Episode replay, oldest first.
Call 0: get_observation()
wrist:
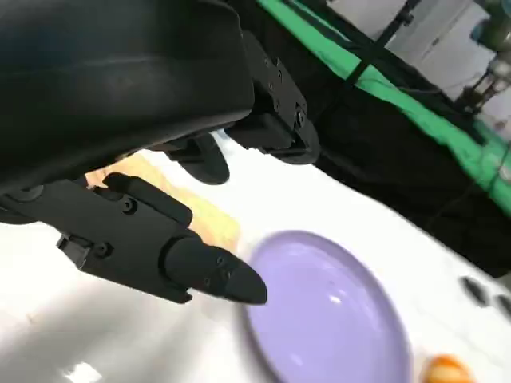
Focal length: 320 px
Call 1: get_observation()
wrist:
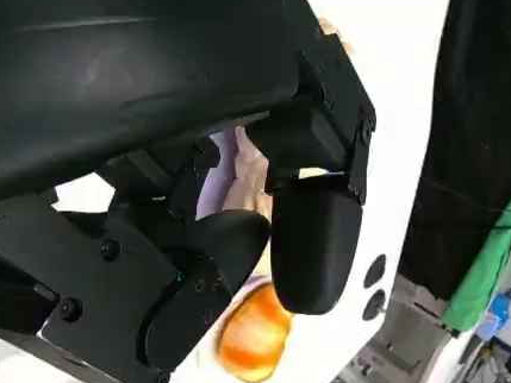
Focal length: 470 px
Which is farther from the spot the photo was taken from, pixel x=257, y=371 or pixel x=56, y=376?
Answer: It would be pixel x=257, y=371.
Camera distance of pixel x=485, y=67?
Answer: Somewhere near 79.0 cm.
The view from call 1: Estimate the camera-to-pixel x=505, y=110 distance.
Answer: The depth is 79.0 cm.
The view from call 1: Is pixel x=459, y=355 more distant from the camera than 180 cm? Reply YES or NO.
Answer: NO
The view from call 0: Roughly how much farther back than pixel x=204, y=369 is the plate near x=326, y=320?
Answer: Around 8.7 cm deeper.
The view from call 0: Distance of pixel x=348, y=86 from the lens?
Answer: Close to 79.4 cm.
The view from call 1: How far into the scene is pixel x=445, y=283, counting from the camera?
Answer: Roughly 95.9 cm.
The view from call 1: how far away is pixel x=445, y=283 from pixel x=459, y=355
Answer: Approximately 51.4 cm.
